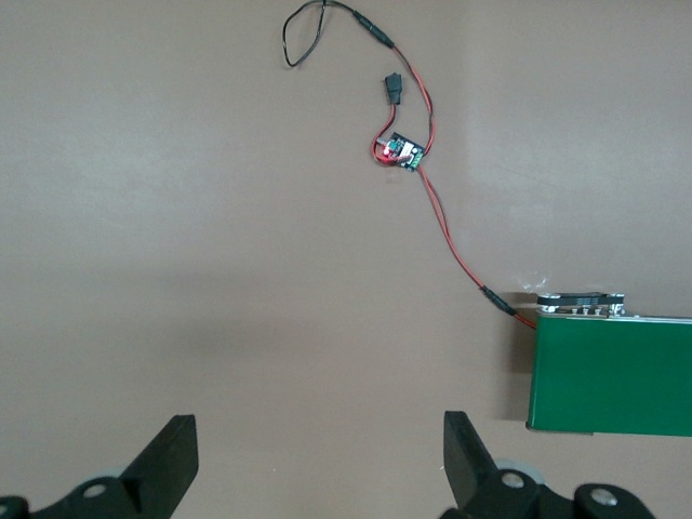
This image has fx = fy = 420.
<question>How far back from the lens is point (660,448) in inches? Answer in JSON.</question>
<answer>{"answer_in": 23.8}</answer>
<question>Point (42,25) — depth in inches? Answer in JSON.</question>
<answer>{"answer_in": 22.2}</answer>
<question>Please report the distance between the lens and point (170,329). Give it in inches. Answer in JSON.</question>
<answer>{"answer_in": 23.9}</answer>
<question>At what distance from the camera does point (324,84) appear in inches? Answer in JSON.</question>
<answer>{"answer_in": 22.1}</answer>
